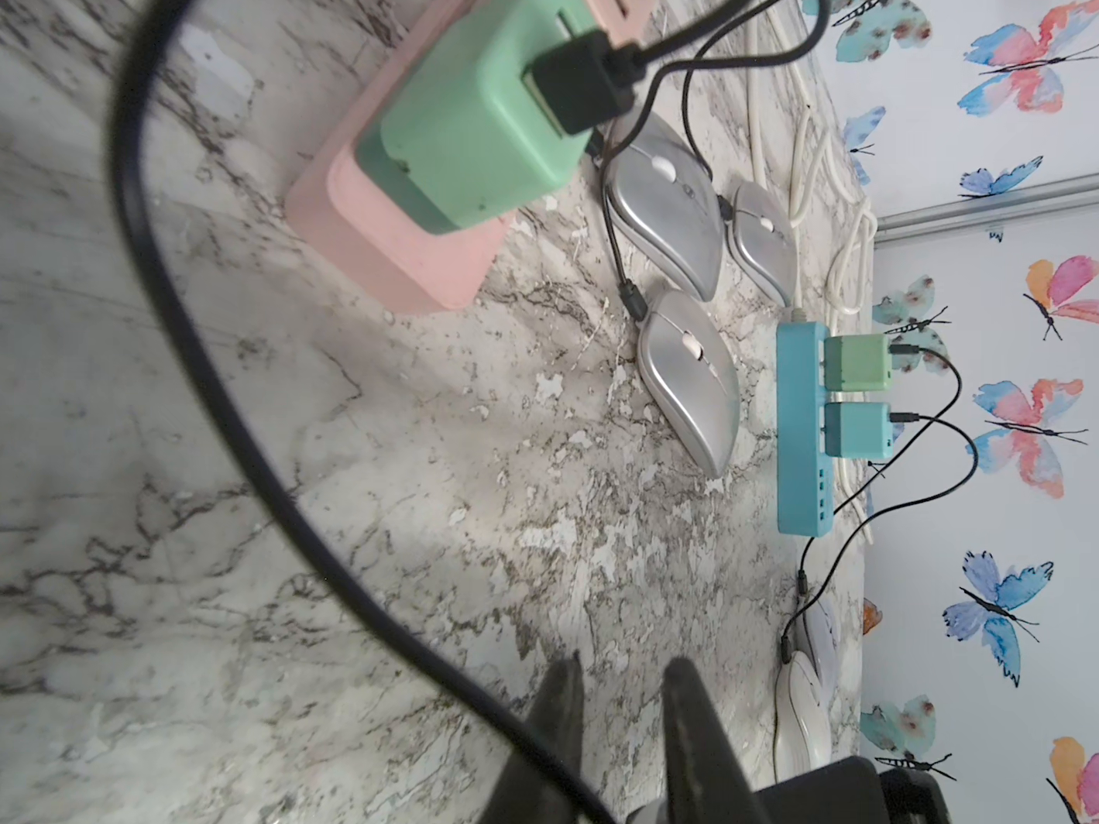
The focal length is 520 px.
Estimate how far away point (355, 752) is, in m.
0.14
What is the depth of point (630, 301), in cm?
24.5
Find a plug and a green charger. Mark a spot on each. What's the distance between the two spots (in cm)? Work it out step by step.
Plug: at (585, 75), depth: about 9.3 cm
Green charger: at (466, 149), depth: about 10.2 cm
Gap across the image: about 2.5 cm
Depth gap = 10.2 - 9.3 = 0.9 cm
Distance = sqrt(gap across the image^2 + depth gap^2) = sqrt(2.5^2 + 0.9^2) = 2.7 cm
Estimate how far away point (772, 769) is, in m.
0.39
